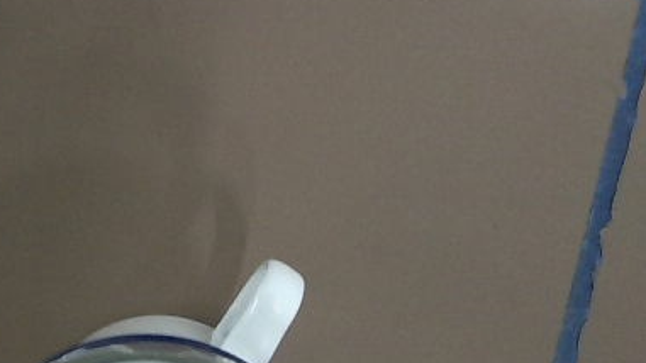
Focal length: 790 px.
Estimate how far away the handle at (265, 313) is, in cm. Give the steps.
Real size ≈ 1.9 cm
Edge pixels: (236, 297), (287, 326)
Size in the image = √((287 - 236)² + (326 - 297)²) = 59 px
Distance from the camera = focal length × real size / size in the image = 790 × 1.9 / 59 = 25.4 cm
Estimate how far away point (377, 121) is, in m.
0.322
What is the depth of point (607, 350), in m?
0.319
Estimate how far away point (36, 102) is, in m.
0.319
